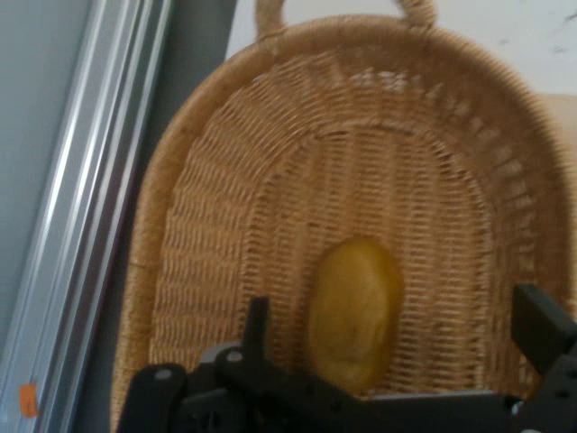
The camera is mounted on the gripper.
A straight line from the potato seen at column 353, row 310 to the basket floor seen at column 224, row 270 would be 10.0 centimeters long.
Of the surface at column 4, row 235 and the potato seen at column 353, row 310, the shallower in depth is the potato seen at column 353, row 310.
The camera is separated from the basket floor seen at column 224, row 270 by 37.9 centimeters.
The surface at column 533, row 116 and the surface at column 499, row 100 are 2.4 centimeters apart.
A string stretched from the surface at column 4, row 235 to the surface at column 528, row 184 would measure 40.6 centimeters.
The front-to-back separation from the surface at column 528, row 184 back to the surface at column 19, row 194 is 15.6 centimeters.
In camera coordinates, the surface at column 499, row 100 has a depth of 31.4 centimeters.
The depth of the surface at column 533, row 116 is 29.6 centimeters.
